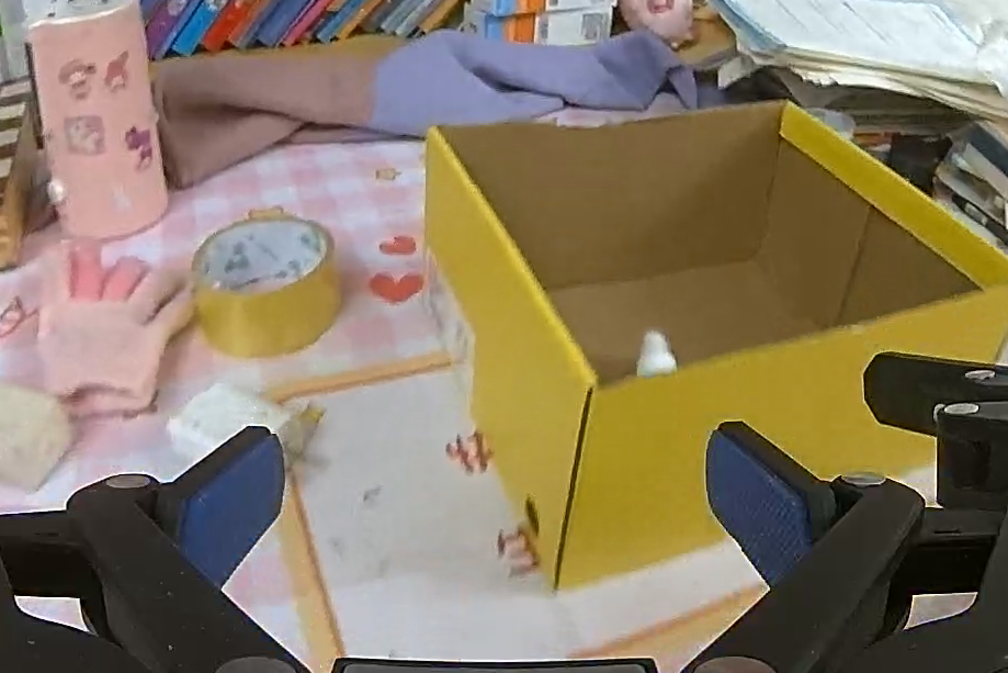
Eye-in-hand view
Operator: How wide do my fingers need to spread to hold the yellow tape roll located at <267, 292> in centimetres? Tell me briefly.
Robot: 8.4 centimeters or so.
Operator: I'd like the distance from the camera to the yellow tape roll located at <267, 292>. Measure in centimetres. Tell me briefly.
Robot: 43.3 centimeters.
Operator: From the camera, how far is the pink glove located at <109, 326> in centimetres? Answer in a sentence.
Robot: Its depth is about 43.7 centimeters.
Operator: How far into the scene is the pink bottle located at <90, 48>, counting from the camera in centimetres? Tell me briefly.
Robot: Approximately 47.8 centimeters.
